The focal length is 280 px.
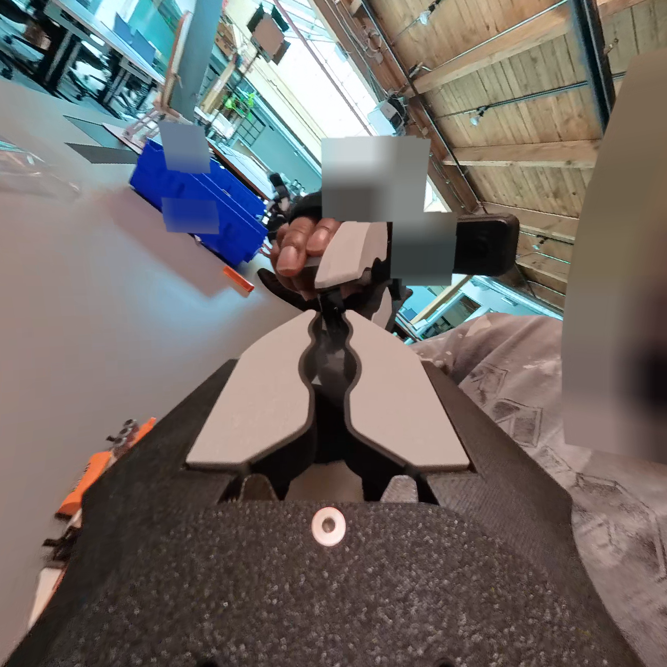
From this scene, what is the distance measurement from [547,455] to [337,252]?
27.0 cm

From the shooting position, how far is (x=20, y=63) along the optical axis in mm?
2595

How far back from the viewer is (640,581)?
0.185 m

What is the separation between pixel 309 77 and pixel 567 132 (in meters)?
4.163

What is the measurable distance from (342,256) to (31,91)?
3.004ft

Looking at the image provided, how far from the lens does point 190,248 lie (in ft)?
1.850

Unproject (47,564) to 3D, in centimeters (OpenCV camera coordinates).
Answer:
(-14.1, 11.4, 13.8)

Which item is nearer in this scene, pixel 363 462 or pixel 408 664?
pixel 408 664

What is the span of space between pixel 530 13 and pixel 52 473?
13.748 ft

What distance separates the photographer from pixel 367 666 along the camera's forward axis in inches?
1.41

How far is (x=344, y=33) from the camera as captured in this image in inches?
157.57

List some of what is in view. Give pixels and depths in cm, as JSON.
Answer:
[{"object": "blue plastic bins", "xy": [231, 223], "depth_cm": 62.9}]

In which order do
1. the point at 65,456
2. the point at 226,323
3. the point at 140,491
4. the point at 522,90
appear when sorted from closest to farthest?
the point at 140,491
the point at 65,456
the point at 226,323
the point at 522,90

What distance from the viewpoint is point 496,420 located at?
30.8 centimetres

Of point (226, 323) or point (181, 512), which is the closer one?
point (181, 512)

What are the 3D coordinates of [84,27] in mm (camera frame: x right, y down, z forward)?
(-1953, -2397, 2193)

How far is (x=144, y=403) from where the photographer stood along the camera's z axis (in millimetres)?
241

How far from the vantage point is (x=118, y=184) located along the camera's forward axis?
550 millimetres
